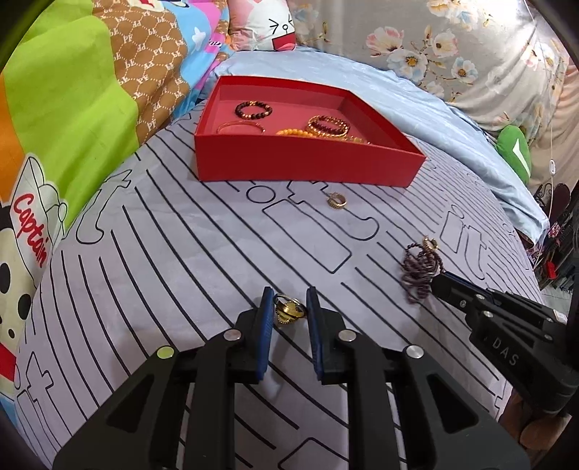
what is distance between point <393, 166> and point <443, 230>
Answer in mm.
95 millimeters
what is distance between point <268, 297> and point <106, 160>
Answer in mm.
222 millimeters
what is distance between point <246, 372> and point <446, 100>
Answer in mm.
1460 millimeters
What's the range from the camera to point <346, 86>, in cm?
42.1 centimeters
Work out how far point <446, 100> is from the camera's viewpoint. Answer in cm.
85.4 centimeters
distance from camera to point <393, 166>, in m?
0.211 meters
